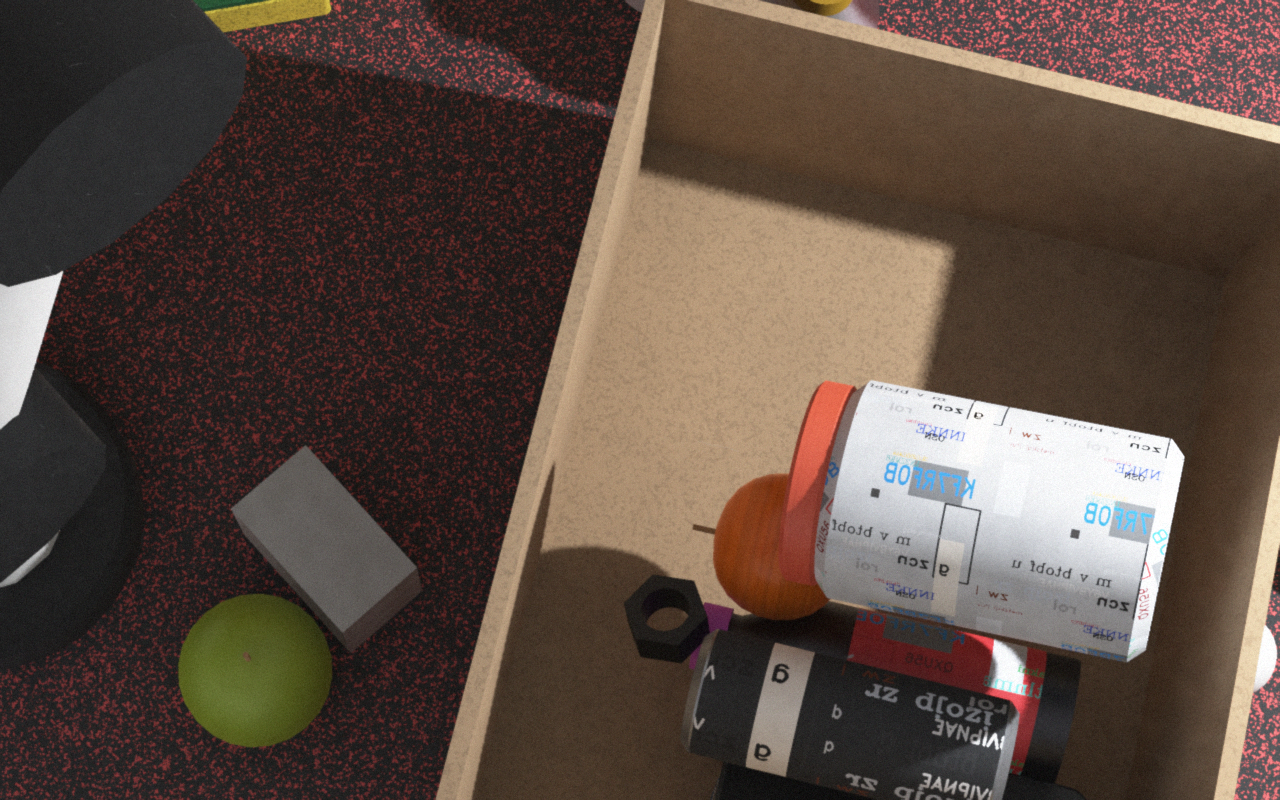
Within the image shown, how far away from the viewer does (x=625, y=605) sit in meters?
1.103

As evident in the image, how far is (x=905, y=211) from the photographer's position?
4.030 ft

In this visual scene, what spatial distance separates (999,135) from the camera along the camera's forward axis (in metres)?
1.128

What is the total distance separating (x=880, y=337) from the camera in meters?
1.211

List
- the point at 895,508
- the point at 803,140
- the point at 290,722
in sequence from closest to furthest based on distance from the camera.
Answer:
the point at 895,508
the point at 290,722
the point at 803,140

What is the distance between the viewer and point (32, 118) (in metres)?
0.753

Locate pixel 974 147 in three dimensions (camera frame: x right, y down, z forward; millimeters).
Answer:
(150, -113, 1147)

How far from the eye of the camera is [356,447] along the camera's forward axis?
1.190 m

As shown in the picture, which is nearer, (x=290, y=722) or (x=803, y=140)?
(x=290, y=722)

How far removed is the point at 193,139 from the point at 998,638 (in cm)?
50.0

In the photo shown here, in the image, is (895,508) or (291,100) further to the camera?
(291,100)

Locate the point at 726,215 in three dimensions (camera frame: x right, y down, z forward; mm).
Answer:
(41, -88, 1224)

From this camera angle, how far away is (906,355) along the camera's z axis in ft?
3.968

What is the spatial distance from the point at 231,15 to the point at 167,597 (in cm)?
28.0

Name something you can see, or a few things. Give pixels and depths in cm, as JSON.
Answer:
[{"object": "can", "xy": [845, 723], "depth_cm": 104.2}, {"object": "nut", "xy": [657, 600], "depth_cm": 111.2}]

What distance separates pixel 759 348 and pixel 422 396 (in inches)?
6.30

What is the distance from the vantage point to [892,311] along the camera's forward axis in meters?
1.215

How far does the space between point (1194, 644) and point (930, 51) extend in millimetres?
277
